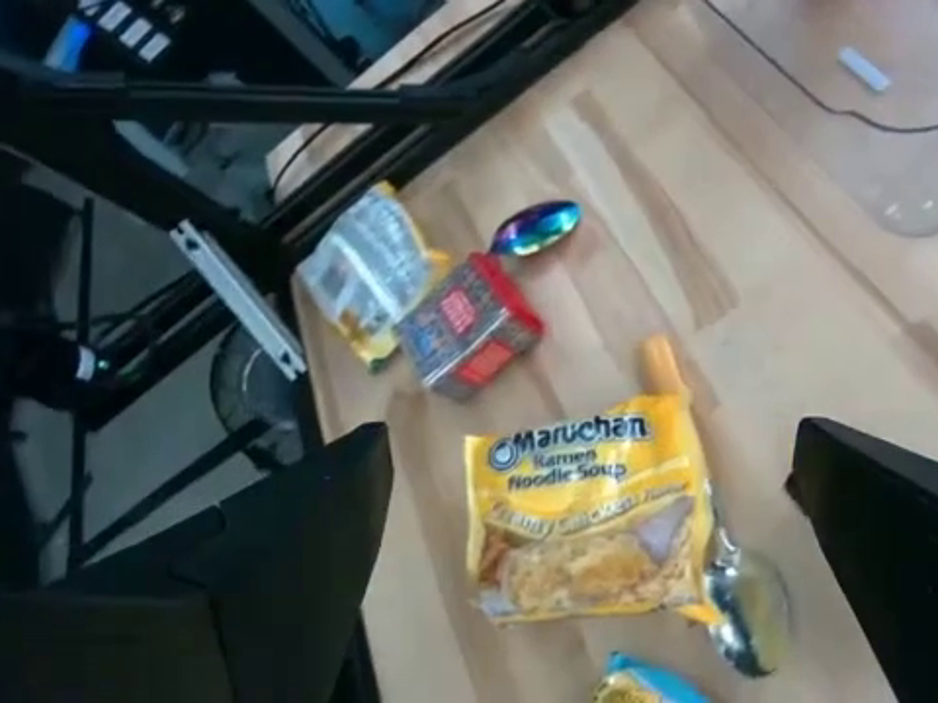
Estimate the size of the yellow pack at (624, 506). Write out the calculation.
Real span ≈ 13.6 cm
Endpoints: (469, 514), (709, 502)
Span in the image = √((709 − 469)² + (514 − 502)²) = 240 px
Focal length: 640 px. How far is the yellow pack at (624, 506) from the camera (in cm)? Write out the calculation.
Distance = focal length × real span / span in the image = 640 × 13.6 / 240 = 36.3 cm
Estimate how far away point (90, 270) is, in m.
2.655
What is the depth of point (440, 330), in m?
0.421
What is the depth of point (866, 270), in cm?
35.1
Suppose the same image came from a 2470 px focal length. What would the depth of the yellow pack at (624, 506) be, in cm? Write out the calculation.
Distance = focal length × real span / span in the image = 2470 × 13.6 / 240 = 140.0 cm
